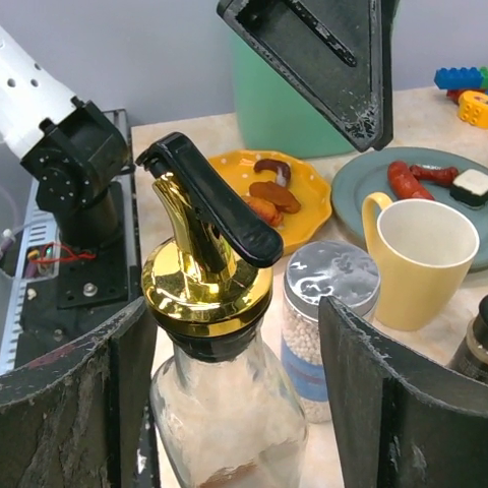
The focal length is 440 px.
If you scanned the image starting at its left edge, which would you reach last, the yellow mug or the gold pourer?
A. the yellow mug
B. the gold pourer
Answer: A.
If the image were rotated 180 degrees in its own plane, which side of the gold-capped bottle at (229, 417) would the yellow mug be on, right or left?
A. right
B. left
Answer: B.
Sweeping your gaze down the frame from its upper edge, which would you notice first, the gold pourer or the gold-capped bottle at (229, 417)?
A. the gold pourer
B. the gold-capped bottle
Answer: A.
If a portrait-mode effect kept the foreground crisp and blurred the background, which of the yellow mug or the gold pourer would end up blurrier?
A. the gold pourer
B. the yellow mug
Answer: B.
